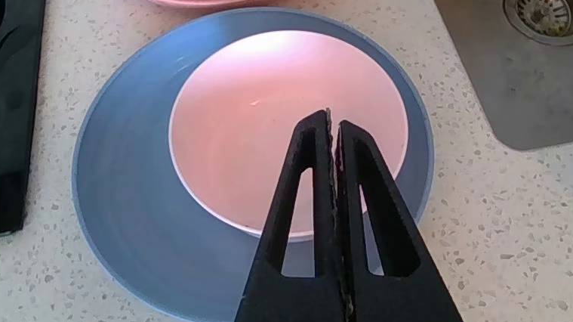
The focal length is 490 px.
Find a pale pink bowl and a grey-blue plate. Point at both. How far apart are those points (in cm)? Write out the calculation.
Pale pink bowl: pixel (264, 99), depth ≈ 28.9 cm
Grey-blue plate: pixel (127, 205), depth ≈ 27.0 cm
Gap across the image ≈ 9.7 cm
Depth gap = 28.9 − 27.0 = 1.9 cm
Total distance = √(gap across the image² + depth gap²) = √(9.7² + 1.9²) = 9.9 cm
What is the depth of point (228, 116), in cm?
28.5
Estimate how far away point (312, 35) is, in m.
0.27
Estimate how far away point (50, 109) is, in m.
0.32
